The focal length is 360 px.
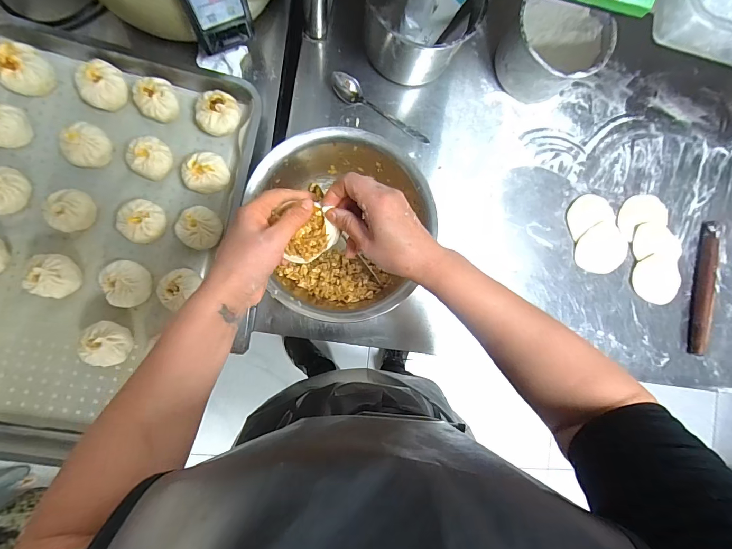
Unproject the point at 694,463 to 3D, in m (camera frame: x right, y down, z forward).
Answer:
(0.223, 0.128, 0.236)

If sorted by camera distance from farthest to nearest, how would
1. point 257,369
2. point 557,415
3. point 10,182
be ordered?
point 257,369
point 10,182
point 557,415

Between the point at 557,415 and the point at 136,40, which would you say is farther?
the point at 136,40

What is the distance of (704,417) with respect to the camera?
1596 mm

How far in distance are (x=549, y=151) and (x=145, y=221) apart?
26.95 inches

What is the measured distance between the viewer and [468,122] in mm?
632

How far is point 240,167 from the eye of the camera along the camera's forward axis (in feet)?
1.81

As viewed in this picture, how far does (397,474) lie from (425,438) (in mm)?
50

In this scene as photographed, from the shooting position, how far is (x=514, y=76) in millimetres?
602

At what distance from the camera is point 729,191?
2.272 feet

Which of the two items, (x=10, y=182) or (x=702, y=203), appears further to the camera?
(x=702, y=203)

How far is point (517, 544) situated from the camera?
0.598 ft

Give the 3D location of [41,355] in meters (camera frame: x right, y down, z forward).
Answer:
(-0.474, 0.118, 0.545)

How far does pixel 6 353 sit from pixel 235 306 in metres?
0.45

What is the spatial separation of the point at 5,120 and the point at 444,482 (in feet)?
2.32

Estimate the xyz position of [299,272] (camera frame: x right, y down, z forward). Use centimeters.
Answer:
(-9.8, -0.4, 54.5)

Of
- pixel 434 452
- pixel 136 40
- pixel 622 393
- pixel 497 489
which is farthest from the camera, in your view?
pixel 136 40

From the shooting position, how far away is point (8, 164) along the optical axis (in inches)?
21.79

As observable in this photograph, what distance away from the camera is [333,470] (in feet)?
0.76

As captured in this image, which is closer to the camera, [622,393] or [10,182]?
[622,393]

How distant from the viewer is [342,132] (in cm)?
51.7

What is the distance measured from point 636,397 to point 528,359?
91 millimetres

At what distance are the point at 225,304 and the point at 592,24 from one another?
2.330ft
